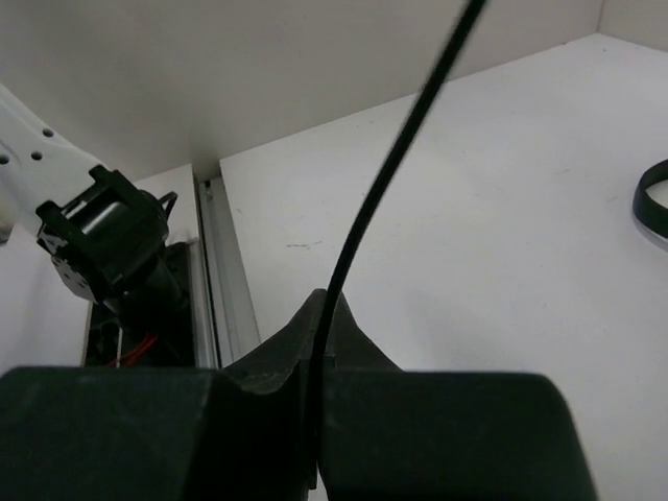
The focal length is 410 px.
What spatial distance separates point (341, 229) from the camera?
45.9 cm

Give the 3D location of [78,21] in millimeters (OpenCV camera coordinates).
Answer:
(-308, -264, 472)

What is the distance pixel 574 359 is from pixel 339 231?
256mm

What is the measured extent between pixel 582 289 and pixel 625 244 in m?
0.071

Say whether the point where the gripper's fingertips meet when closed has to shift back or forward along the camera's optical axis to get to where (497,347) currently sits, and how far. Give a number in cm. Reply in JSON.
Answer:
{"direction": "forward", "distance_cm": 17.1}

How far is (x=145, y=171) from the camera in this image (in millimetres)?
609

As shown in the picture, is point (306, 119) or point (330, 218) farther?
point (306, 119)

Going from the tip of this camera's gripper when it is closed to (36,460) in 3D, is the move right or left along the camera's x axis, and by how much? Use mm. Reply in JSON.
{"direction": "left", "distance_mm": 16}

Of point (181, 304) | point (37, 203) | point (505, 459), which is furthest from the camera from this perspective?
point (181, 304)

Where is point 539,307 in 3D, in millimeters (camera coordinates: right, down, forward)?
(163, 50, 339)

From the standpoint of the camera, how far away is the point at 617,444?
0.841ft

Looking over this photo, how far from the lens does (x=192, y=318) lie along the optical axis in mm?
399

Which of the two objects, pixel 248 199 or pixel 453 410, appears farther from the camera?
pixel 248 199

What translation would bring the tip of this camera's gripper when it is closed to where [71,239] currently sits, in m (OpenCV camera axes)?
(-0.188, -0.025, 0.140)

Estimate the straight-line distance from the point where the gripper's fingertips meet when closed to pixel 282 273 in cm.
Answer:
28.2

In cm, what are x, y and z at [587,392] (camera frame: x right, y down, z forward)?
(17.0, 10.1, 28.2)

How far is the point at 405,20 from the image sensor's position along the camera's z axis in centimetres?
59.9

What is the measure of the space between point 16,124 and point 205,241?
251mm

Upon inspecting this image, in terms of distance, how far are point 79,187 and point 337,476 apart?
343mm

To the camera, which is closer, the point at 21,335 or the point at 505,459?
the point at 505,459

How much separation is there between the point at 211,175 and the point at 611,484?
595 mm

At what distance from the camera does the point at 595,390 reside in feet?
0.926

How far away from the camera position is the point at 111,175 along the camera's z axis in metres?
0.316

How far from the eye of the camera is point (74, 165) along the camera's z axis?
0.991ft

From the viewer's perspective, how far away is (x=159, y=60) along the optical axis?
20.69 inches

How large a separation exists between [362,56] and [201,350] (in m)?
0.475

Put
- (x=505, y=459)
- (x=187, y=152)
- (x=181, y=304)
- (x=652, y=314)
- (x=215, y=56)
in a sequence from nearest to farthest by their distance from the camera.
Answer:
(x=505, y=459), (x=652, y=314), (x=181, y=304), (x=215, y=56), (x=187, y=152)
